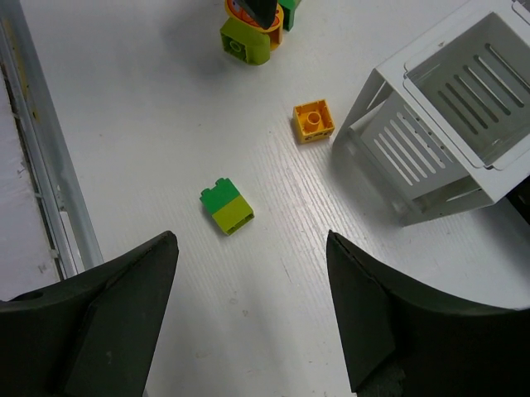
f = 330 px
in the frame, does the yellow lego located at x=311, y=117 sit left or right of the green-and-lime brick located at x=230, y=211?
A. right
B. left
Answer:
A
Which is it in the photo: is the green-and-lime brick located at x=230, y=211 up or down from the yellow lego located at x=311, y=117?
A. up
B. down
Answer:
B
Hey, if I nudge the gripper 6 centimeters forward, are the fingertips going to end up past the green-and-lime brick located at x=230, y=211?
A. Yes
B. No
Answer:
B
